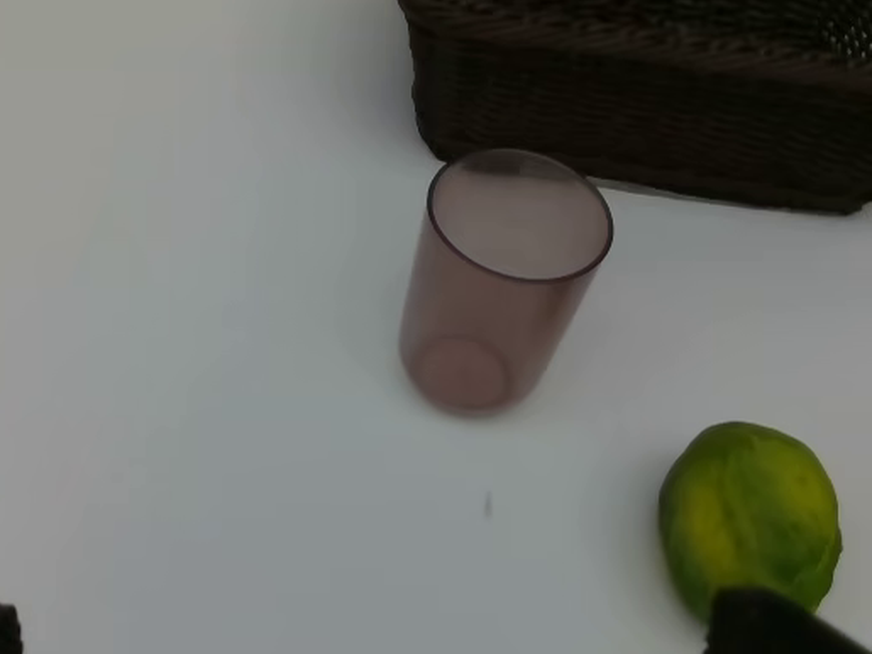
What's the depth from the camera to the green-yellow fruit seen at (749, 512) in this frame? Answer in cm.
Close to 36.0cm.
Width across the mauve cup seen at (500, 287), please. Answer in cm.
Just about 6.4cm.
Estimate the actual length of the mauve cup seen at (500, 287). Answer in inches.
Roughly 4.3in at its longest.
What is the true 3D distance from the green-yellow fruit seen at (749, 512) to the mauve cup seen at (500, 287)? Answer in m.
Roughly 0.117m.
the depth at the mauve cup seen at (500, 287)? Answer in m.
I'd say 0.356m.
